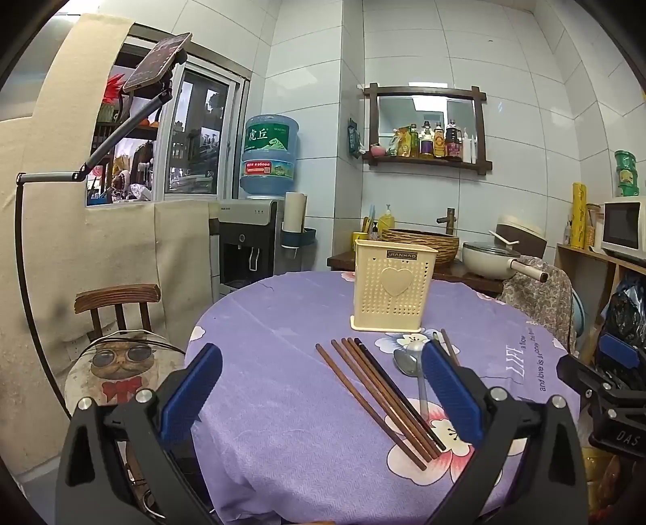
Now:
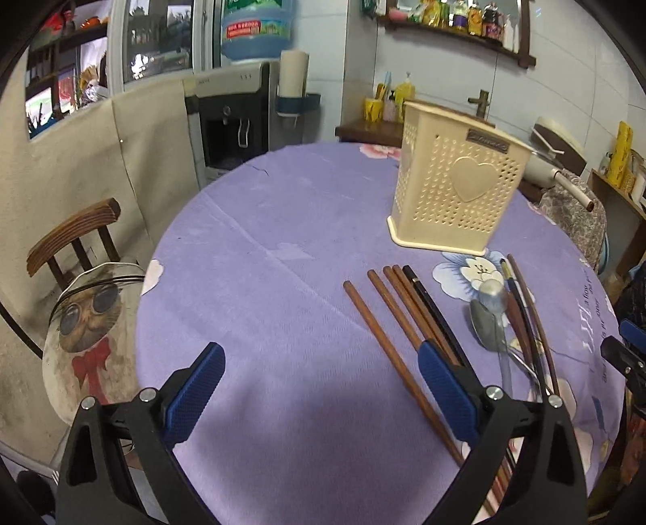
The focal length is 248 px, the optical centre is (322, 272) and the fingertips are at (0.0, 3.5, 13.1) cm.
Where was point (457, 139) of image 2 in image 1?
[381, 258]
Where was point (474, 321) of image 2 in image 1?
[396, 360]
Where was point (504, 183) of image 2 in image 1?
[420, 278]
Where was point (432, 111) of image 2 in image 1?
[363, 244]
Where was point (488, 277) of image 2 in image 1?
[417, 342]
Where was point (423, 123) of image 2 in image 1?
[360, 252]
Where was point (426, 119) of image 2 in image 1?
[361, 249]
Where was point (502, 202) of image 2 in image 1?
[421, 292]
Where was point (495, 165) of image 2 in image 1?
[410, 269]
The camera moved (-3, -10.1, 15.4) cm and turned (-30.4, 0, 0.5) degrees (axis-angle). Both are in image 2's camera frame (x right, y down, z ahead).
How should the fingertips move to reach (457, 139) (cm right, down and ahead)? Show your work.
Match in image 1: (381, 258)
Lens distortion: too large to triangulate
Estimated depth ≈ 18.0 cm
Right of the camera ≈ 12.5 cm
Down from the camera ≈ -12.3 cm
From the fingertips = (right, down, depth) − fingertips = (12.5, -12.3, 18.0) − (0.0, 3.5, 13.1) = (12.5, -15.8, 4.9) cm
Between the fingers? no
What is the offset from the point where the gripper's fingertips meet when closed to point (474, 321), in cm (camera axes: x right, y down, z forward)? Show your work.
Match in image 1: (396, 360)
Lens distortion: significant, but it mostly cancels in the depth
With the camera's turn undone = (396, 360) rotated by (30.4, 0, -0.5) degrees = (393, 224)
Disparity in y = 224 − 321 = -97 px
Pixels from centre = 224 − 272 = -48 px
Depth = (focal length × move down − pixels from centre × move ahead) ÷ disparity = (248 × (-10.1) − (-48) × 15.4) ÷ (-97) = (-2504.8 − (-739.2)) ÷ (-97) = -1765.6 ÷ (-97) = 18.2 cm
Right of the camera ≈ 13.1 cm
Down from the camera ≈ 4.2 cm
From the fingertips = (right, down, depth) − fingertips = (13.1, 4.2, 18.2) − (0.0, 3.5, 13.1) = (13.1, 0.7, 5.1) cm
Between the fingers? no
